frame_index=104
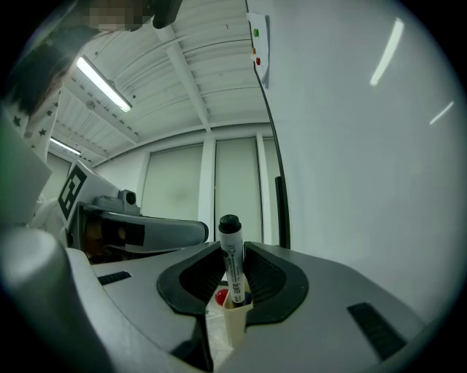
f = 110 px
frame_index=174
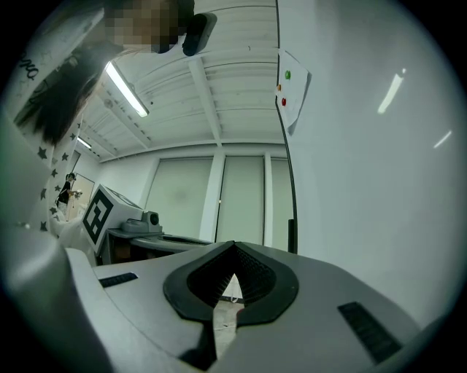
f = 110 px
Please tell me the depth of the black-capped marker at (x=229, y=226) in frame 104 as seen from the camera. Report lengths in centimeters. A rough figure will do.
8 cm.

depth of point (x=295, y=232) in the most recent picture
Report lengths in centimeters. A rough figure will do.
24 cm.

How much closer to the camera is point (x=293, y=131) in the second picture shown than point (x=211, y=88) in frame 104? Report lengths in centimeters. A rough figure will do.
104 cm.

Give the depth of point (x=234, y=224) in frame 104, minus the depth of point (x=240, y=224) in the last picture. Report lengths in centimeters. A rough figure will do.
-167 cm.

